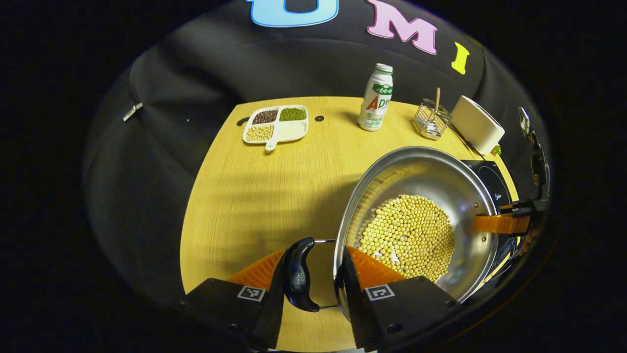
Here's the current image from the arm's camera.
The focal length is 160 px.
Taking the pot @ (x=421, y=171) as the reference, the white bottle @ (x=374, y=98) is farther away by 10.0 cm.
The straight-line distance between point (x=315, y=163) and the pot @ (x=421, y=171) is 20.0 cm.
Along the camera's viewing axis, the tray @ (x=277, y=126) is 35.9 cm out.
The depth of point (x=347, y=270) is 8.8 cm.
Going straight from point (x=253, y=168) to the tray @ (x=277, y=126) covers 13.8 cm.
Relative to point (x=276, y=296), point (x=253, y=168) is further back by 24.6 cm.
Point (x=359, y=90) sits 51.6 cm from the camera.
